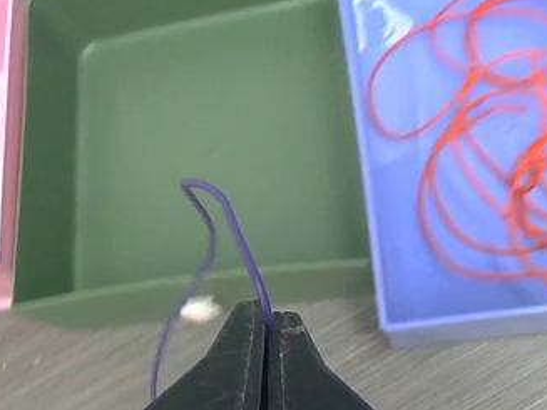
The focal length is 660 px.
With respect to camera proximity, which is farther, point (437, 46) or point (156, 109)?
point (156, 109)

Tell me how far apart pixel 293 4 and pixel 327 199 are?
0.13 m

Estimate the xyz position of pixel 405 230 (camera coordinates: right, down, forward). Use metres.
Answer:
(0.070, 0.014, 0.347)

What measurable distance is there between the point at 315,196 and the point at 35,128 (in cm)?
16.3

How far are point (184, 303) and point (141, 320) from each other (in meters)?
0.05

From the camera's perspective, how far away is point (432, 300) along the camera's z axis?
1.092ft

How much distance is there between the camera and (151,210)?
1.285ft

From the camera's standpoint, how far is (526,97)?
1.173 ft

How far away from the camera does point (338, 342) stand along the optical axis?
341mm

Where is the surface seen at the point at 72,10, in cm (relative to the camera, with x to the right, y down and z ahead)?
(-12.4, -11.9, 41.3)

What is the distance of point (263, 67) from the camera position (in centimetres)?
40.7

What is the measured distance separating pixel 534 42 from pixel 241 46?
17.2 centimetres

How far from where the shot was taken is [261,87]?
15.87 inches

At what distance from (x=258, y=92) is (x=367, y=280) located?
0.15m

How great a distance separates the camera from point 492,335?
0.32 metres

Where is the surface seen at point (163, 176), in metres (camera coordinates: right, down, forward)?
(-0.066, -0.017, 0.398)

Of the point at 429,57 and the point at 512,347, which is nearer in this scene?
the point at 512,347

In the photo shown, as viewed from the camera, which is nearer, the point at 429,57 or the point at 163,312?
the point at 163,312

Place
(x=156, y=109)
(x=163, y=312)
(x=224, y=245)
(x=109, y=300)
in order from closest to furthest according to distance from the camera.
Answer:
(x=109, y=300), (x=163, y=312), (x=224, y=245), (x=156, y=109)

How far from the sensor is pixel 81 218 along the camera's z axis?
1.313 feet

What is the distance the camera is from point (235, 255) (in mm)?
370

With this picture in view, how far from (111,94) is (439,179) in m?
0.21

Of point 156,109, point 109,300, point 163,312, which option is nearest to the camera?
point 109,300
